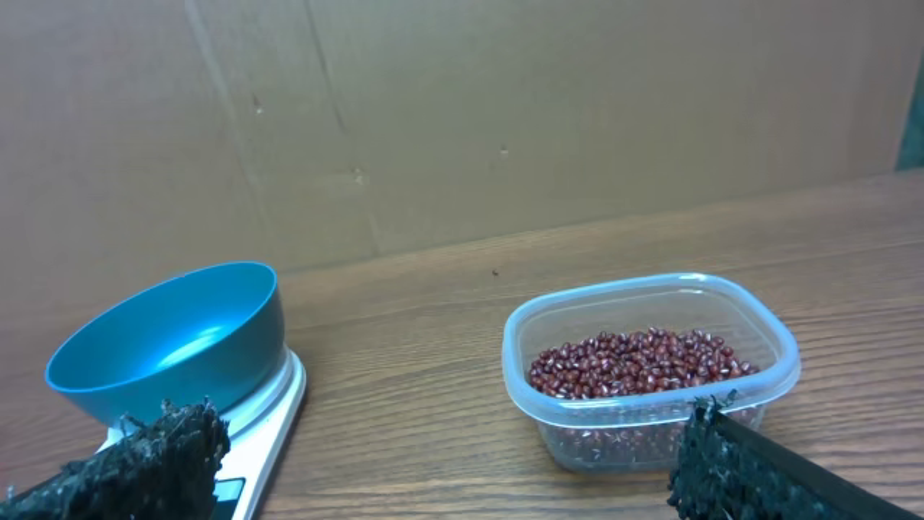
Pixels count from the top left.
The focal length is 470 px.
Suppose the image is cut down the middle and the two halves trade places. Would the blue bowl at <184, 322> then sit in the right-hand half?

yes

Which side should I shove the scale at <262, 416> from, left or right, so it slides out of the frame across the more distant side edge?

left

